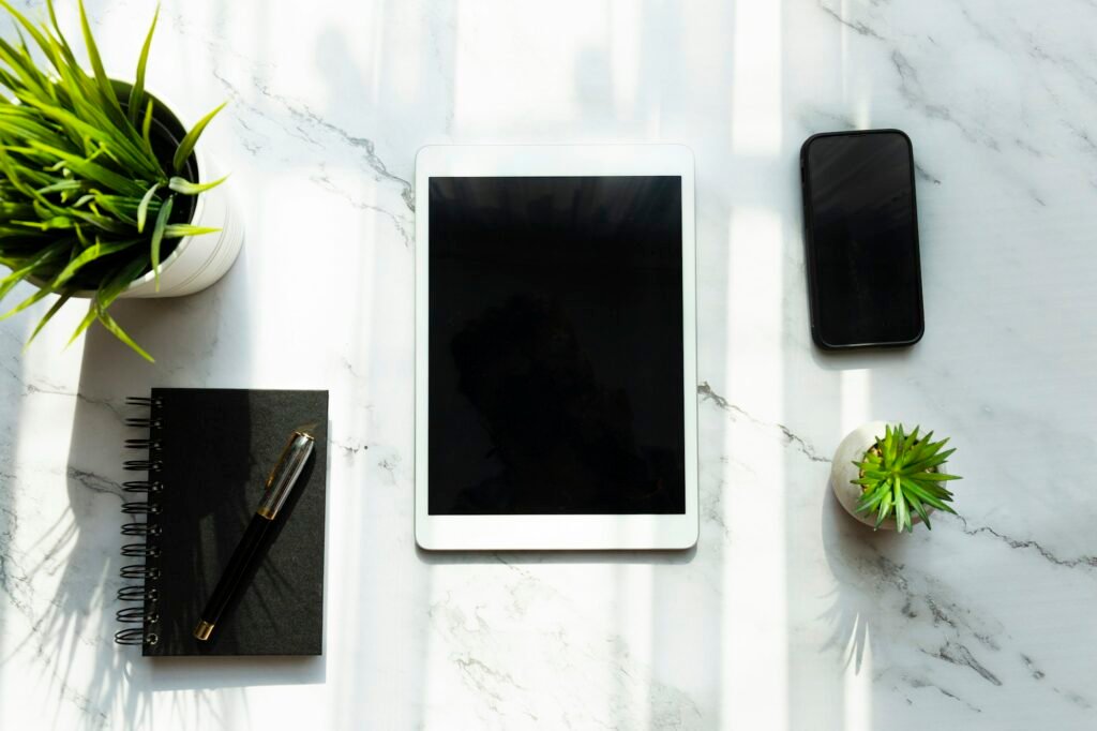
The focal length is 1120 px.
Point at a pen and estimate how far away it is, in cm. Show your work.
Location: (258, 524)
Opposite edges: (198, 639), (313, 423)
Size in pixels = sqrt((313 - 198)^2 + (639 - 423)^2) = 245 px
Physical size ≈ 14.8 cm
Distance = focal length * physical size / size in pixels = 1120 * 14.8 / 245 = 67.7 cm
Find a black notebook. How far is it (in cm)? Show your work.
Location: (214, 520)
Opposite edges: (219, 654), (227, 391)
Size in pixels = sqrt((227 - 219)^2 + (654 - 391)^2) = 263 px
Physical size ≈ 16.1 cm
Distance = focal length * physical size / size in pixels = 1120 * 16.1 / 263 = 68.6 cm
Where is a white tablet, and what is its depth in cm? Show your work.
Location: (556, 349)
Opposite edges: (556, 148), (556, 547)
Size in pixels = 547 - 148 = 399 px
Physical size ≈ 24.6 cm
Distance = focal length * physical size / size in pixels = 1120 * 24.6 / 399 = 69.1 cm
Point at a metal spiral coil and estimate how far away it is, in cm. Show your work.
Location: (143, 528)
Opposite edges: (136, 644), (147, 397)
Size in pixels = sqrt((147 - 136)^2 + (644 - 397)^2) = 247 px
Physical size ≈ 15.2 cm
Distance = focal length * physical size / size in pixels = 1120 * 15.2 / 247 = 68.9 cm
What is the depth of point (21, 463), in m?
0.698
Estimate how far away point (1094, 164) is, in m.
0.714
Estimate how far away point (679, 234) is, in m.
0.698
